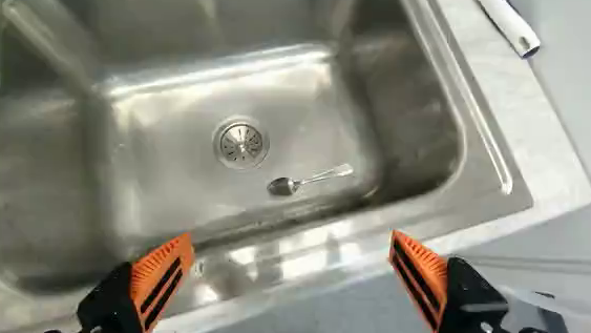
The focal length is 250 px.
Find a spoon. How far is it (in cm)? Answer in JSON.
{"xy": [282, 187], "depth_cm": 47.9}
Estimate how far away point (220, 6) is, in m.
0.424
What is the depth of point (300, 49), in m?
0.536
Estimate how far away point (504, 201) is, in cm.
29.4
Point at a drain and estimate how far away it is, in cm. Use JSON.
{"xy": [240, 143], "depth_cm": 49.5}
